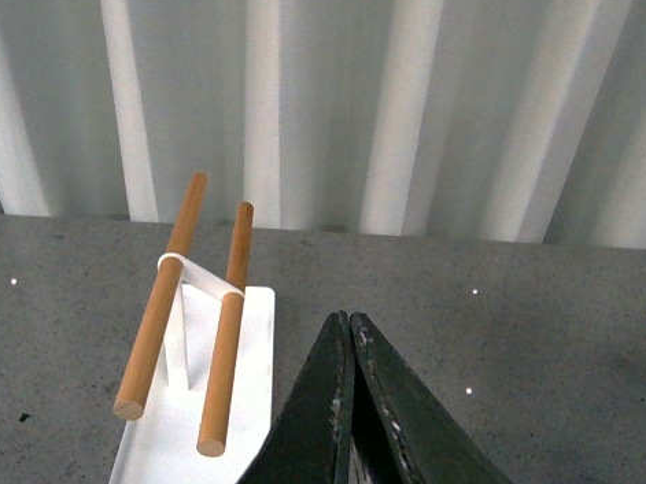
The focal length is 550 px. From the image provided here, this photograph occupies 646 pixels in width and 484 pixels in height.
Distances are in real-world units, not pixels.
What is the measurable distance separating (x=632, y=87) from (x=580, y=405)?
0.37m

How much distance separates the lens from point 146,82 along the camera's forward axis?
54.7 centimetres

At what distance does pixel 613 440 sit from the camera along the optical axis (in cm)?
45.5

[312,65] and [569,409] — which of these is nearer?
[569,409]

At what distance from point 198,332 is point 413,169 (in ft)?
0.99

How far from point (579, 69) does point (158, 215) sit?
19.31 inches

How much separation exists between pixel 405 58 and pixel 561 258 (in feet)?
1.02

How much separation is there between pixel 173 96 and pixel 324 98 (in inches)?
6.45

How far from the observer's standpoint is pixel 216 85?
59.7 cm

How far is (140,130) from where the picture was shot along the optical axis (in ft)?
1.90

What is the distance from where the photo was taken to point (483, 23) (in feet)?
1.84

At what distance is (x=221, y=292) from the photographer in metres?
0.38

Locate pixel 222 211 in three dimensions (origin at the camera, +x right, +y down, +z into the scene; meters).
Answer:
(-0.130, -0.039, 0.704)

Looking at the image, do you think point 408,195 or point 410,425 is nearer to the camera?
point 410,425

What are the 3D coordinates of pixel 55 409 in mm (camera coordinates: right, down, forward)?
(-211, 132, 422)

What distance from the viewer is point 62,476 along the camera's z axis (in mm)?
377

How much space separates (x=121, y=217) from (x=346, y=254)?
0.30 meters

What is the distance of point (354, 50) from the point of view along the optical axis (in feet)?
1.89

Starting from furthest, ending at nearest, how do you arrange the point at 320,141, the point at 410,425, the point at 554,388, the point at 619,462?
the point at 320,141 → the point at 554,388 → the point at 619,462 → the point at 410,425

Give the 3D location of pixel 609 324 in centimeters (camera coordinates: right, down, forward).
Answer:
(29.1, 8.3, 57.7)

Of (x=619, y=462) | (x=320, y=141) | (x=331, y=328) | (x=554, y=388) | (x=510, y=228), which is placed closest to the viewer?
(x=331, y=328)

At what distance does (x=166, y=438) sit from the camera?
0.41 meters

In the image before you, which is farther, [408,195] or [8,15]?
[408,195]
